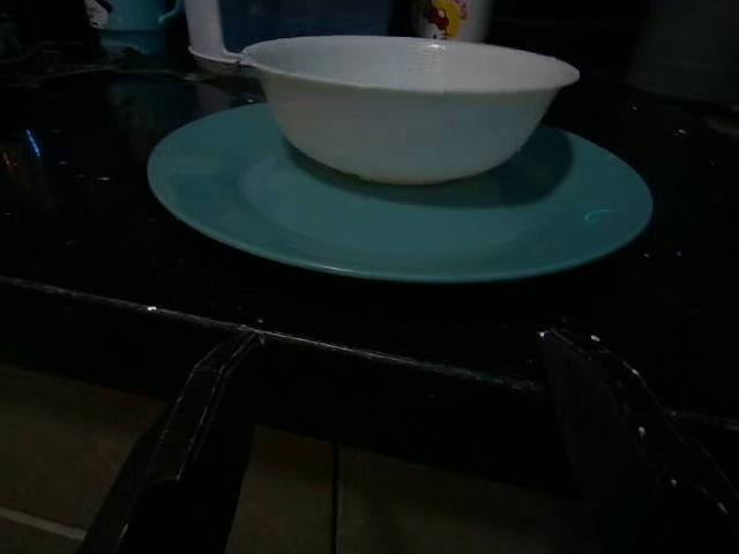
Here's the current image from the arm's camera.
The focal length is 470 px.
**What depth does the camera see the surface at [385, 203] at in millimetres?**
210 mm.

**Is it the case that the surface at [202, 122] lies farther from the camera than the surface at [34, 472]? Write 1 for yes and 0 for no.**
0

**How far is the surface at [431, 134] from me, looking through this camera in millimetres?**
185 mm.

**So how far is the surface at [385, 203] from the surface at [431, 134] in millimetres?**
38 mm.

**What is the depth value of the surface at [72, 510] in millimetres?**
307 mm.

**Not the pixel distance, the real one: how far is the surface at [202, 122] from the surface at [471, 172] in millimetres?**
139 mm.

